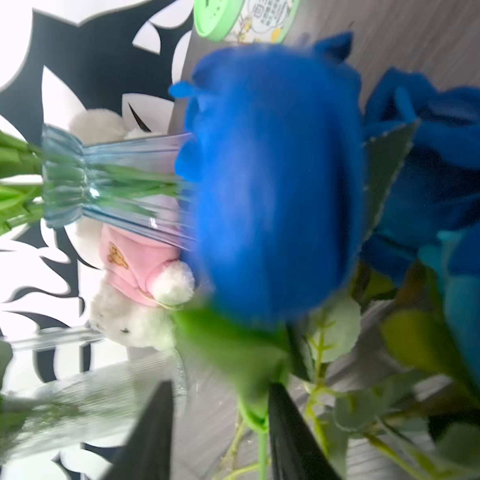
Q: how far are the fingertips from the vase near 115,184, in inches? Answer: 5.4in
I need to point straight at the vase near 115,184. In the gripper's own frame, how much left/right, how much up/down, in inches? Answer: 3.0in left, 1.7in up
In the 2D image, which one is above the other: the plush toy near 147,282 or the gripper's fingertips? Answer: the plush toy near 147,282
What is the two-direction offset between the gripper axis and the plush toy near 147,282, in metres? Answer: 0.109m left, 0.103m down
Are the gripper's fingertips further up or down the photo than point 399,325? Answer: down
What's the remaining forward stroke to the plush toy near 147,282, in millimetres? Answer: 215mm
